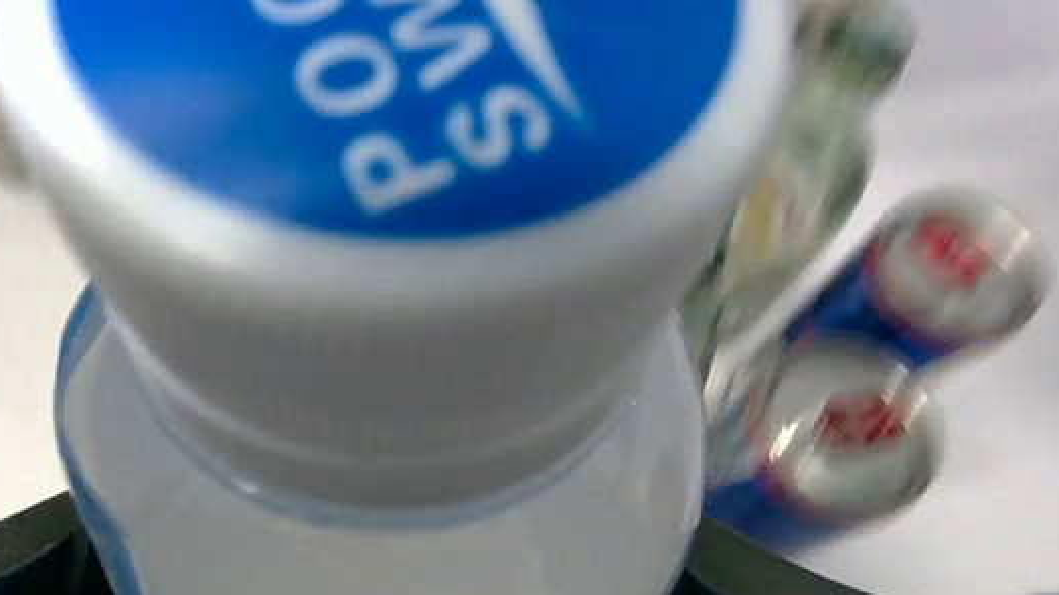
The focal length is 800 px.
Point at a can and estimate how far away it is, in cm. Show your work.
Pixel: (827, 430)
Opposite edges: (780, 353), (846, 529)
Size in the image = sqrt((846 - 780)**2 + (529 - 353)**2) = 188 px
Physical size ~ 5.1 cm
Depth = focal length * physical size / size in the image = 800 * 5.1 / 188 = 21.7 cm
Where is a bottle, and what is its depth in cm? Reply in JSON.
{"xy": [391, 148], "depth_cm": 5.0}
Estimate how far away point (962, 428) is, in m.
0.364
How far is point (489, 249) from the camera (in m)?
0.049
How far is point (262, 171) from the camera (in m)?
0.050
